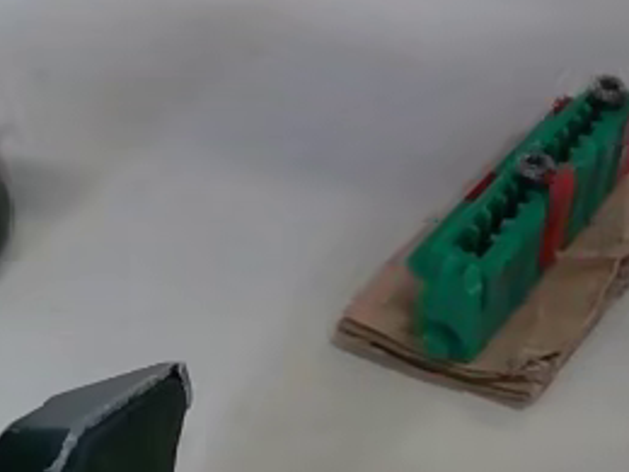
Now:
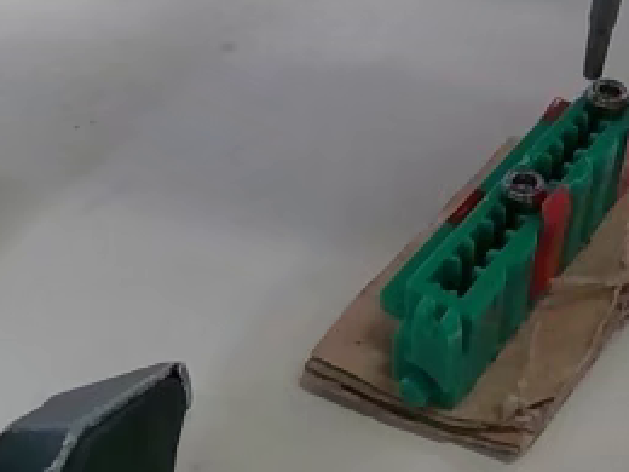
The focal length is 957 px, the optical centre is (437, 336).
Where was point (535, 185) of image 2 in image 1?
[545, 165]
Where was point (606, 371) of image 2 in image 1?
[606, 334]
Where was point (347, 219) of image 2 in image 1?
[370, 202]
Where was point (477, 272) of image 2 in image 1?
[493, 239]
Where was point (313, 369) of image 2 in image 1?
[344, 328]
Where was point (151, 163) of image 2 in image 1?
[189, 152]
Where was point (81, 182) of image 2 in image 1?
[125, 168]
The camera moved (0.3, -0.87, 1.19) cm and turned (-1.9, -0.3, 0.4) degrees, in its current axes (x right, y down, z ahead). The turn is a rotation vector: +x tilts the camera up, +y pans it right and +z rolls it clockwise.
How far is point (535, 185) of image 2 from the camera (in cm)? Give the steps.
In image 1: (545, 165)
Lens distortion: small
Corrected for the turn = (545, 165) rotated by (1.9, 0.3, -0.4) degrees = (549, 131)
Disparity in y = 131 − 185 = -54 px
Pixels from centre = 131 − 336 = -205 px
Depth = (focal length × move down − pixels from centre × move ahead) ÷ disparity = (957 × (-0.87) − (-205) × 1.19) ÷ (-54) = (-832.59 − (-243.95)) ÷ (-54) = -588.64 ÷ (-54) = 10.9 cm
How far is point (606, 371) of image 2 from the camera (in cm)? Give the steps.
In image 1: (606, 334)
Lens distortion: small
Corrected for the turn = (606, 334) rotated by (1.9, 0.3, -0.4) degrees = (611, 301)
Disparity in y = 301 − 371 = -70 px
Pixels from centre = 301 − 336 = -35 px
Depth = (focal length × move down − pixels from centre × move ahead) ÷ disparity = (957 × (-0.87) − (-35) × 1.19) ÷ (-70) = (-832.59 − (-41.65)) ÷ (-70) = -790.94 ÷ (-70) = 11.3 cm
